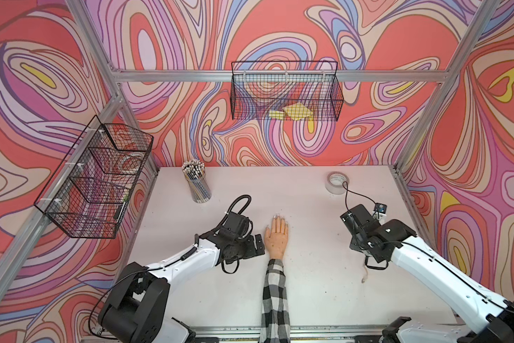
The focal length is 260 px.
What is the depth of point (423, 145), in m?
1.088
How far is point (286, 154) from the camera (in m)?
1.222
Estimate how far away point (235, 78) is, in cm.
89.9
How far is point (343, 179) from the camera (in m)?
1.149
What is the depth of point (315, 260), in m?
0.940
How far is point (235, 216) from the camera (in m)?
0.711
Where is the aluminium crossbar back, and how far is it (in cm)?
(117, 75), 89.5 cm
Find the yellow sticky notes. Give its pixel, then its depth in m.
(298, 111), 0.931 m
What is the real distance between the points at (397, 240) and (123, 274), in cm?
53.4
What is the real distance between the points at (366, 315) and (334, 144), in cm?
70.9
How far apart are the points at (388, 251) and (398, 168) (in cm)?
85.5
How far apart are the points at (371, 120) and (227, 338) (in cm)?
98.4
